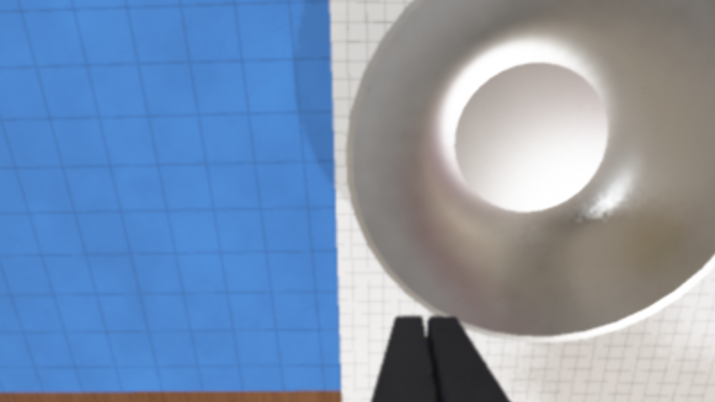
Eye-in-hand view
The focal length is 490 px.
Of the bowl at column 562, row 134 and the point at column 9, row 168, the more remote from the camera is the point at column 9, row 168.
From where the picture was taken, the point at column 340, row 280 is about 0.290 metres away.
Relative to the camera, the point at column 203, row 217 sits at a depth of 0.286 metres.
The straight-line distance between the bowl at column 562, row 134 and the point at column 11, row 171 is 0.299 metres.
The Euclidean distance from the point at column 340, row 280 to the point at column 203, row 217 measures 0.086 metres.
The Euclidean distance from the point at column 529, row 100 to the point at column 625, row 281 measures 0.102 metres.
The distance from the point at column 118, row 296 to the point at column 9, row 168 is 0.092 metres.
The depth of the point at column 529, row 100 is 0.241 metres.
